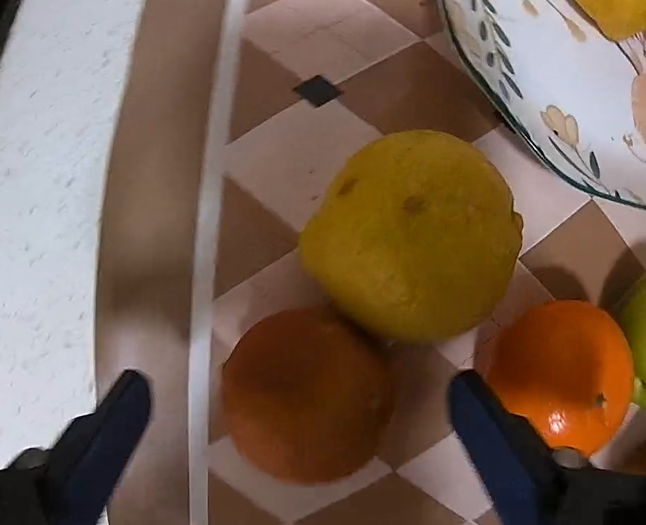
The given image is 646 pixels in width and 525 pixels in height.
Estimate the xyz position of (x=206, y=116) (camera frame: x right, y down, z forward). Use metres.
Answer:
(-0.046, -0.058, 0.150)

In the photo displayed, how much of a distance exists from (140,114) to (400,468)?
18.2 centimetres

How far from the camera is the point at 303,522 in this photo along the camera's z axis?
0.493 feet

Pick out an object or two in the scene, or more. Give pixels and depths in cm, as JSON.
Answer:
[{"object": "flat patterned plate", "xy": [513, 26], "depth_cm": 14.5}, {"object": "large pebbled lemon", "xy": [410, 235], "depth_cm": 9.3}, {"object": "dull orange", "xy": [308, 392], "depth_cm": 10.0}, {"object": "tabletop", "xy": [321, 26], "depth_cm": 15.1}]

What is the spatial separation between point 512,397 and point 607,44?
17.8cm

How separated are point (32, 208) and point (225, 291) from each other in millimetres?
99

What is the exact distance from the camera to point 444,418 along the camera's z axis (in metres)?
0.15

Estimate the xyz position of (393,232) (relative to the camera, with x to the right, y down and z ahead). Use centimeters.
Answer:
(1.7, -0.7, 9.4)

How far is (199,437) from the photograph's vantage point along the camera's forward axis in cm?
14.9

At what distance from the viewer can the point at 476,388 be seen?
3.76 inches

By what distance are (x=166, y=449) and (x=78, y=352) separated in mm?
55

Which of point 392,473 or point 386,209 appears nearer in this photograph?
point 386,209

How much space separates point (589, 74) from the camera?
0.482 ft

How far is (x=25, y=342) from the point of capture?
5.79 inches

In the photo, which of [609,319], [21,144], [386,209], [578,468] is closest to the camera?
[578,468]

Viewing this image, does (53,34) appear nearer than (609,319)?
No

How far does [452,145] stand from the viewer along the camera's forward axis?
0.10 meters

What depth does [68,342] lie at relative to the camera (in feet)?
0.48
